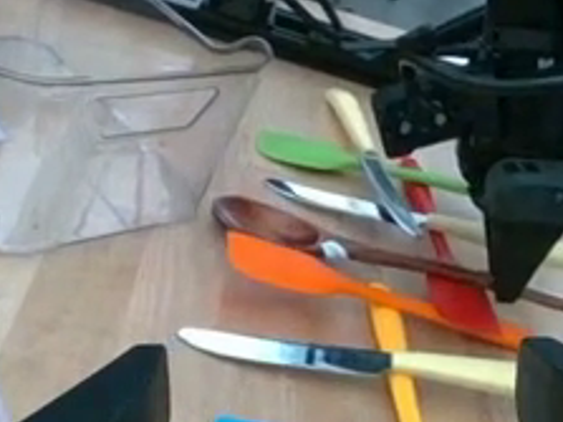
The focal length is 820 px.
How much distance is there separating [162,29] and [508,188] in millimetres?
392

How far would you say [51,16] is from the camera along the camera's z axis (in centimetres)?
63.9

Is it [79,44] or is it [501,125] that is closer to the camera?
[501,125]

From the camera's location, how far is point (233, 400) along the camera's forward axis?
0.372 meters

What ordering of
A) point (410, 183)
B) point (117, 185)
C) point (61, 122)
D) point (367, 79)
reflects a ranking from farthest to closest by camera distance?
point (367, 79) → point (410, 183) → point (117, 185) → point (61, 122)

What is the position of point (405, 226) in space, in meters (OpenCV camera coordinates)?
(0.078, 0.010, 0.524)

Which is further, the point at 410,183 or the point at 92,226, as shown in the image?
the point at 410,183

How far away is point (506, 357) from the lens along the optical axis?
459 mm

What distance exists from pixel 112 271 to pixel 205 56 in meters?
0.294

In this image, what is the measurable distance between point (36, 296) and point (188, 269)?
86 millimetres

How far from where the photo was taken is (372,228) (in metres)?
0.529

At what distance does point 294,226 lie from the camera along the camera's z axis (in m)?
0.492

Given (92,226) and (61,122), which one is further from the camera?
(92,226)

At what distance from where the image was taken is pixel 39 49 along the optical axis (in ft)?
1.935

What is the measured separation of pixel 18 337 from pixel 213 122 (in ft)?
0.484

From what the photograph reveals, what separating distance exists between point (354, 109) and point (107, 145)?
0.300m

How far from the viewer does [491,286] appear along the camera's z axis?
1.617ft

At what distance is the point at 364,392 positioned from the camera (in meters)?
0.403

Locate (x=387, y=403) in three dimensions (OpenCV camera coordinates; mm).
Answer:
(52, 94, 401)

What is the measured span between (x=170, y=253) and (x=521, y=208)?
186 mm

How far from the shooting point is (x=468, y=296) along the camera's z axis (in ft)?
1.572

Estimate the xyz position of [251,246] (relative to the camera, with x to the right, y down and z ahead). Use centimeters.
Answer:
(-1.7, 1.9, 43.8)

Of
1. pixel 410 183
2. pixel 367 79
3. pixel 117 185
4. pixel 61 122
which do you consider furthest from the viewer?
pixel 367 79
